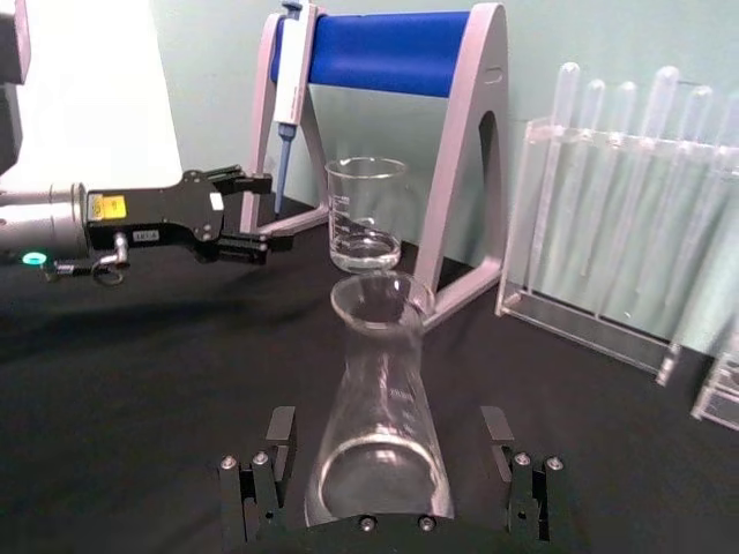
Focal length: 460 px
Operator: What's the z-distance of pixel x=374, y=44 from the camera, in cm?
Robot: 42.7 centimeters.
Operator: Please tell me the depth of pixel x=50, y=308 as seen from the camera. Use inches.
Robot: 18.0 inches.
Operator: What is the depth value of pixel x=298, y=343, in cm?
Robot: 41.0 centimeters.
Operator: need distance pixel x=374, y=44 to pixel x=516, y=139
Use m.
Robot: 0.169 meters.
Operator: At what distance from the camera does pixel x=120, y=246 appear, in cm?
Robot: 32.2 centimeters.
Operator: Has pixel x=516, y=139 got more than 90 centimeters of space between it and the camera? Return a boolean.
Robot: False
